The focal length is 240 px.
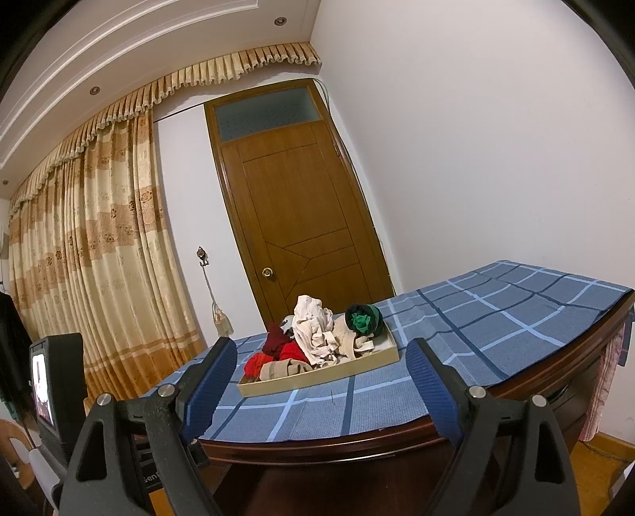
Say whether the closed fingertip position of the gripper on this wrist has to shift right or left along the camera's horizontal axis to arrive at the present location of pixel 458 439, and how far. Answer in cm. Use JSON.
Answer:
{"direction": "right", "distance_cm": 4.3}

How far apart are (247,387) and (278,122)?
5.765 feet

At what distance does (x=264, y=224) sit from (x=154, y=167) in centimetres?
92.9

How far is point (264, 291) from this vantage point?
1.537 meters

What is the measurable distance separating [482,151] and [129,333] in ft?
6.926

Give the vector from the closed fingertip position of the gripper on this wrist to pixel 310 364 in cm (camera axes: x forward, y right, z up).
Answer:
(33.3, -2.2, -14.4)

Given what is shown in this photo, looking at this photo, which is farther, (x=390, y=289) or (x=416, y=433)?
(x=390, y=289)

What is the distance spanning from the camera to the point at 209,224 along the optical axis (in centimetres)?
146.6

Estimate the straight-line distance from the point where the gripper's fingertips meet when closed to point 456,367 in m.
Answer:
0.266

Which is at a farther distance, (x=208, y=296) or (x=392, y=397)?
(x=208, y=296)

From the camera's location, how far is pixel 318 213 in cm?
158.7

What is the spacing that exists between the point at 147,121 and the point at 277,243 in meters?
1.429

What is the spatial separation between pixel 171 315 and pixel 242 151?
3.872ft

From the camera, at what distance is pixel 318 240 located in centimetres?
159.1

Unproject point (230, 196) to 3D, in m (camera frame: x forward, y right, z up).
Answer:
(1.484, -0.596, 0.513)

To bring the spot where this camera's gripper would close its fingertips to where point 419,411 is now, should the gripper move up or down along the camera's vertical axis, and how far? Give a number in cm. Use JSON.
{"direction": "down", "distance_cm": 13.0}

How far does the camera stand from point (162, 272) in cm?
126.6

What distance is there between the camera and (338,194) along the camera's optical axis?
1.606 meters

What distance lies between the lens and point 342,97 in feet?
4.690

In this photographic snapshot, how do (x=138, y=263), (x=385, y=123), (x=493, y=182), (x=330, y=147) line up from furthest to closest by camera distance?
1. (x=330, y=147)
2. (x=138, y=263)
3. (x=385, y=123)
4. (x=493, y=182)

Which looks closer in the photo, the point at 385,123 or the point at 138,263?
the point at 385,123

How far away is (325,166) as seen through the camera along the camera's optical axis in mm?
1587

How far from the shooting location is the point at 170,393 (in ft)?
0.215

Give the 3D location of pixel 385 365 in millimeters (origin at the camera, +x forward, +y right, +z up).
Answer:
(392, 112, -159)

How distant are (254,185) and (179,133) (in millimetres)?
799

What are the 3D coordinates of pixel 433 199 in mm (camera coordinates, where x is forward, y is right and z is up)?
(1003, 521, 344)

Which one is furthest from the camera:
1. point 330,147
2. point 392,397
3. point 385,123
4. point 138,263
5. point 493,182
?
point 330,147
